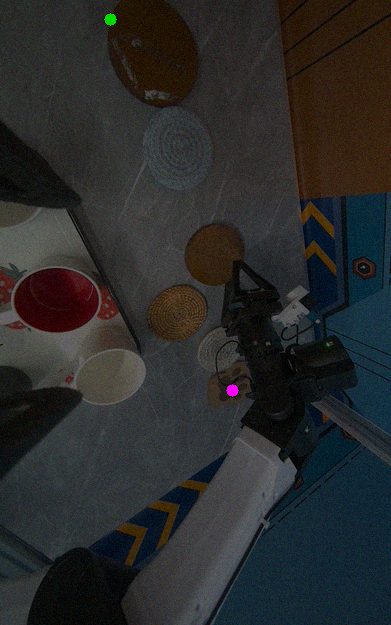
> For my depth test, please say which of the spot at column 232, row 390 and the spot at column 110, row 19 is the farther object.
spot at column 232, row 390
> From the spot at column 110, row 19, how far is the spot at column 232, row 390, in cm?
62.8
